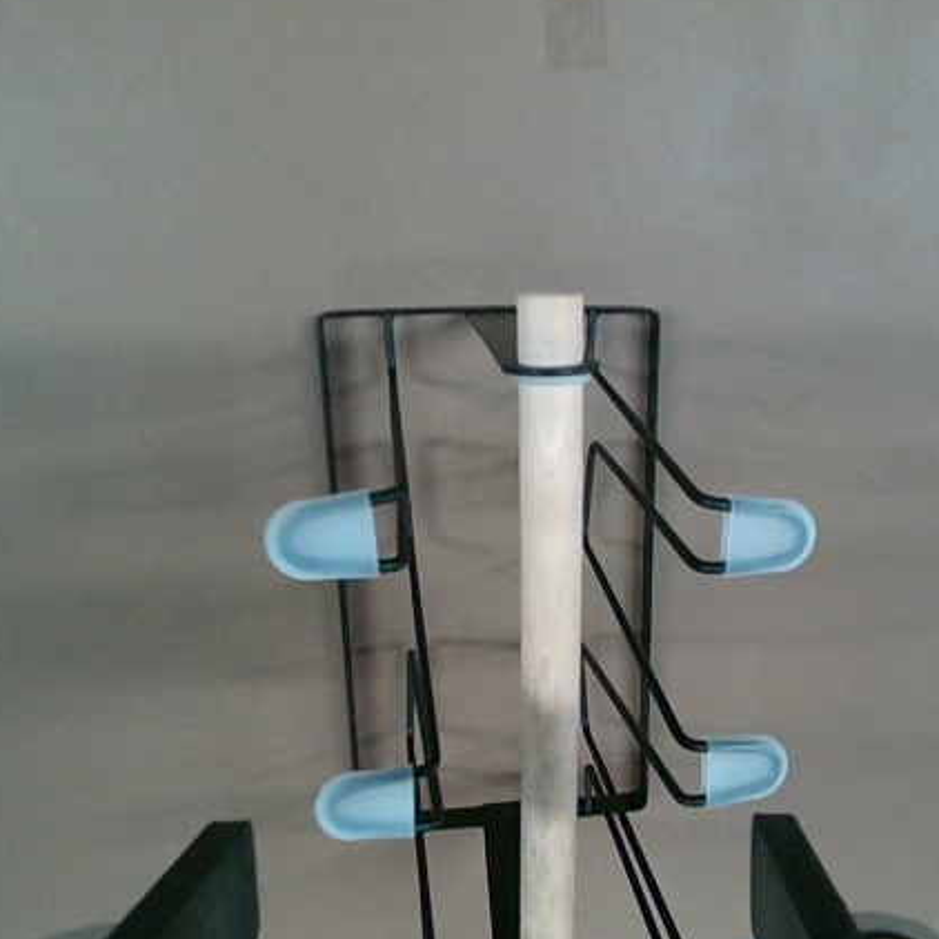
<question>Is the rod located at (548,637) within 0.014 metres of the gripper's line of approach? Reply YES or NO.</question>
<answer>NO</answer>
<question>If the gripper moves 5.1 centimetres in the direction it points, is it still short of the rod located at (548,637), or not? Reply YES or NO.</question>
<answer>NO</answer>
